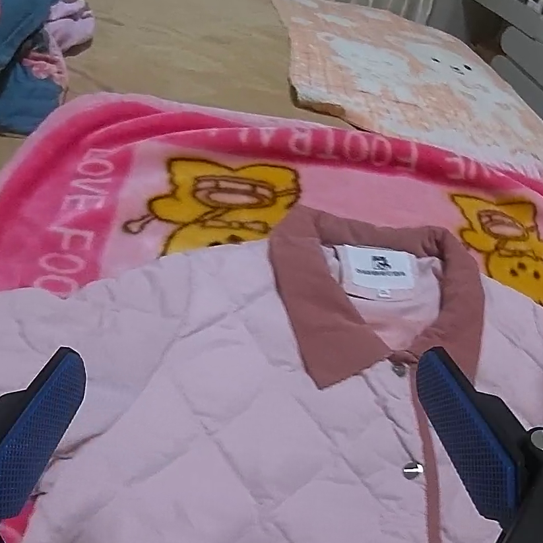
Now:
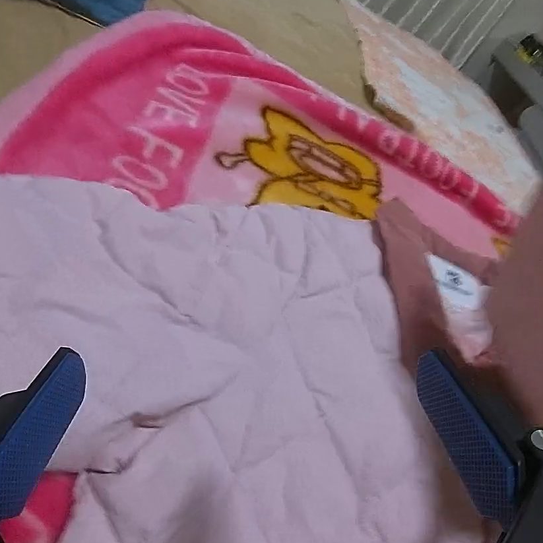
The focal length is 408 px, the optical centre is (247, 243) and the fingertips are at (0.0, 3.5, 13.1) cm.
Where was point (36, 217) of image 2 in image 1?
out of view
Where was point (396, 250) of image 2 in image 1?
[286, 262]
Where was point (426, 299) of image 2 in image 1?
[324, 300]
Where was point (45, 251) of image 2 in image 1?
out of view
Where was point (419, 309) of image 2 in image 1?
[317, 313]
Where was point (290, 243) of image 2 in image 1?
[173, 290]
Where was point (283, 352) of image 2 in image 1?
[165, 388]
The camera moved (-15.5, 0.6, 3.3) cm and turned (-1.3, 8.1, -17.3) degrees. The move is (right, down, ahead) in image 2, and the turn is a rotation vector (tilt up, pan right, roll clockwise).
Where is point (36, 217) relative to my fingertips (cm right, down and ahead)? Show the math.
Match in image 1: out of view, so can't triangulate
Estimated depth ≈ 22.1 cm
Right of the camera ≈ -12.7 cm
Down from the camera ≈ -1.5 cm
Offset = (right, down, depth) - fingertips = (-12.7, -1.5, 22.1) - (0.0, 3.5, 13.1) = (-12.7, -5.0, 9.0) cm
Would the fingertips close on that exact spot? no
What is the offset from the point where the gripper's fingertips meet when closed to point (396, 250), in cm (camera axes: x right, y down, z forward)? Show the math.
Match in image 1: (286, 262)
Lens distortion: small
Corrected for the turn = (286, 262) rotated by (1.3, -8.1, 17.3) degrees = (223, 255)
Shift in x = 223 - 396 = -173 px
Pixels from centre = 223 - 247 = -24 px
Depth = (focal length × move right - pixels from centre × move ahead) / shift = (408 × (-15.5) - (-24) × 3.3) / (-173) = (-6324 - (-79.2)) / (-173) = -6244.8 / (-173) = 36.1 cm
Right of the camera ≈ 13.8 cm
Down from the camera ≈ 0.7 cm
Offset = (right, down, depth) - fingertips = (13.8, 0.7, 36.1) - (0.0, 3.5, 13.1) = (13.8, -2.8, 23.0) cm
Would the fingertips close on that exact spot? no
